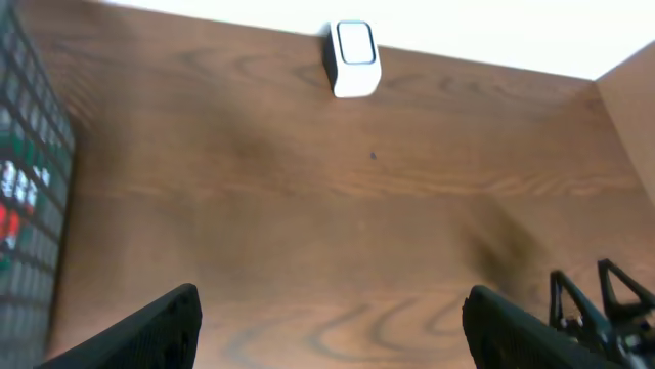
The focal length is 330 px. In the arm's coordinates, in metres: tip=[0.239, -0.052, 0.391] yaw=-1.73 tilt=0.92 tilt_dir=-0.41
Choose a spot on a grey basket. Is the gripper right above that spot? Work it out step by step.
Grey basket: at (37, 142)
Spot straight below the gripper: (235, 325)
Offset right in the image ≈ -0.223 m
Offset up in the image ≈ 0.163 m
Image right, in the arm's axes = (cos(yaw), sin(yaw)) = (cos(-1.73), sin(-1.73)) = (-0.159, -0.987)
Image up, in the arm's axes = (-sin(yaw), cos(yaw)) = (0.987, -0.159)
Move = offset right * image right + offset up * image up = -0.223 * (-0.159, -0.987) + 0.163 * (0.987, -0.159) = (0.196, 0.194) m
New position = tip + move = (0.239, -0.052) + (0.196, 0.194) = (0.435, 0.142) m
Length of the move = sqrt(0.196^2 + 0.194^2) = 0.276 m
Lined up (within 0.02 m)? 0.276 >= 0.02, so no
